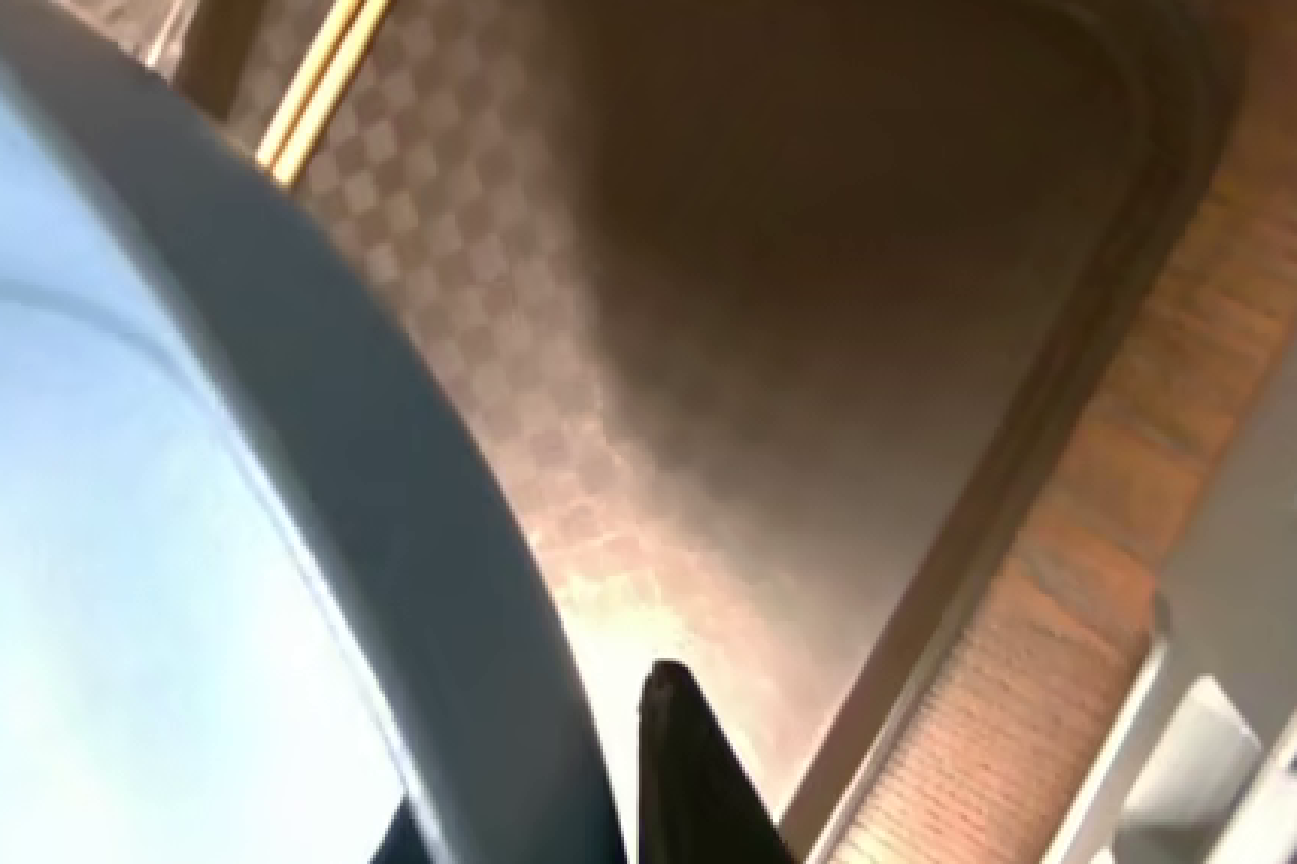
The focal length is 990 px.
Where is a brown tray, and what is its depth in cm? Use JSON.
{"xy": [756, 180], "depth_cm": 27.1}
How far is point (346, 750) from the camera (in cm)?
10.4
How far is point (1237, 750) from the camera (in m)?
0.177
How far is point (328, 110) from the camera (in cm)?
32.6
